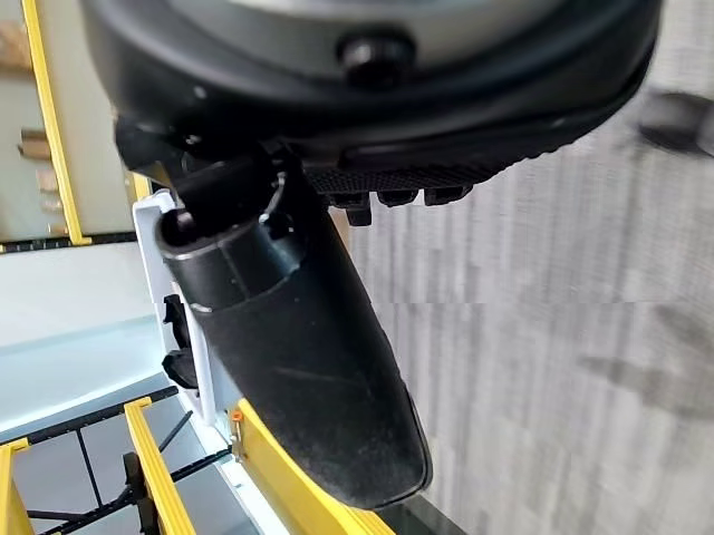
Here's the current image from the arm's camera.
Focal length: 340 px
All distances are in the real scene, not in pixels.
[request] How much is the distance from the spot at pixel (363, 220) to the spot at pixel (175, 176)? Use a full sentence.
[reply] The segment joining the spot at pixel (363, 220) and the spot at pixel (175, 176) has a length of 9.0 cm.
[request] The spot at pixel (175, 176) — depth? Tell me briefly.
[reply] The depth of the spot at pixel (175, 176) is 6.2 cm.
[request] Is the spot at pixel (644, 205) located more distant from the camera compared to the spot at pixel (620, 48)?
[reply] Yes
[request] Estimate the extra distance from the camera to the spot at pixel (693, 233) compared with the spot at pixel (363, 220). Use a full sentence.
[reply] Depth-wise, the spot at pixel (693, 233) exceeds the spot at pixel (363, 220) by 30.5 cm.
